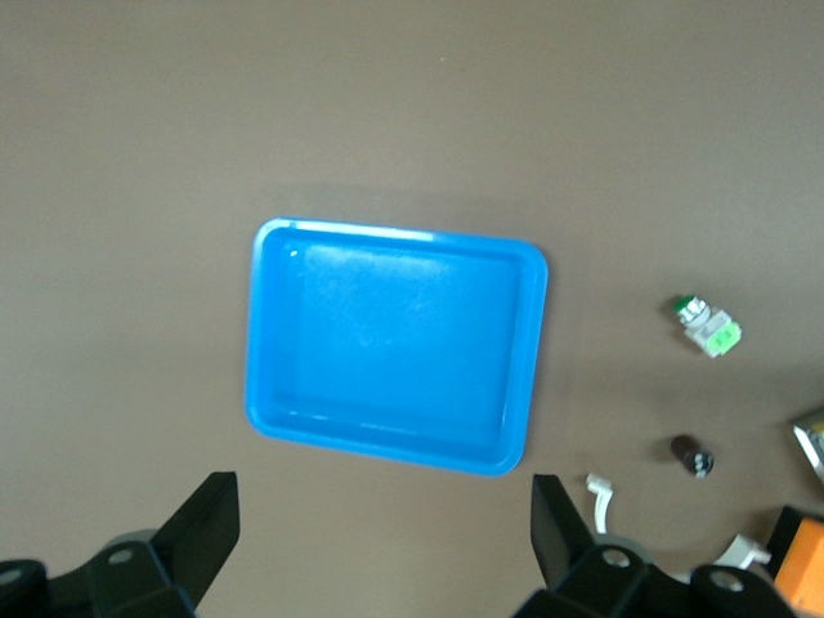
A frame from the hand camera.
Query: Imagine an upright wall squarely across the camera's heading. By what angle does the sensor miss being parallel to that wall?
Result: ~78 degrees
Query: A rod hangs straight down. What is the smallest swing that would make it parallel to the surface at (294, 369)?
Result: ~89 degrees
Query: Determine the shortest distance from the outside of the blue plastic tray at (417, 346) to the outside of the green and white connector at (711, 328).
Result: ~12.9 cm
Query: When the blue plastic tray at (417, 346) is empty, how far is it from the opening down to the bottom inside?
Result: ~2.7 cm
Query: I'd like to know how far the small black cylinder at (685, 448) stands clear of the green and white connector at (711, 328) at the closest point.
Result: ~9.2 cm
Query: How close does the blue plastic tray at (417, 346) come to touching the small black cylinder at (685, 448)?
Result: ~15.7 cm
